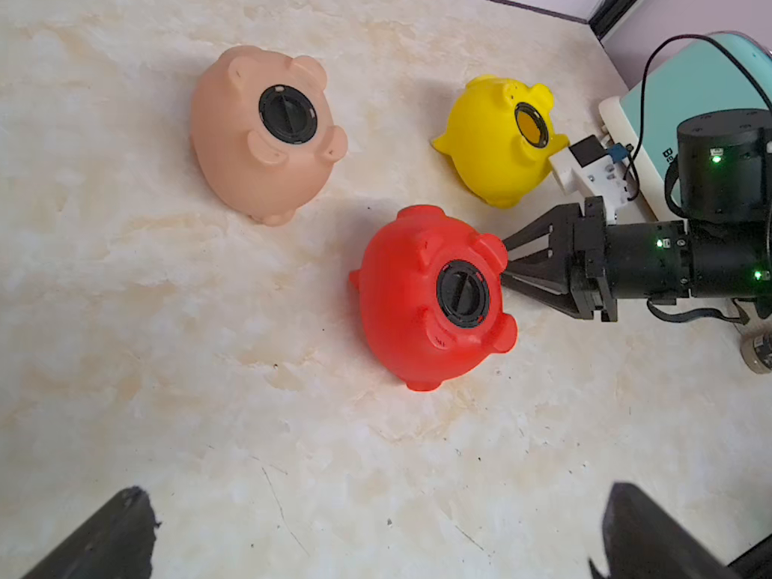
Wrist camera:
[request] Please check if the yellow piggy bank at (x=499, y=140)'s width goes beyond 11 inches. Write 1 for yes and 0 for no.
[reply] 0
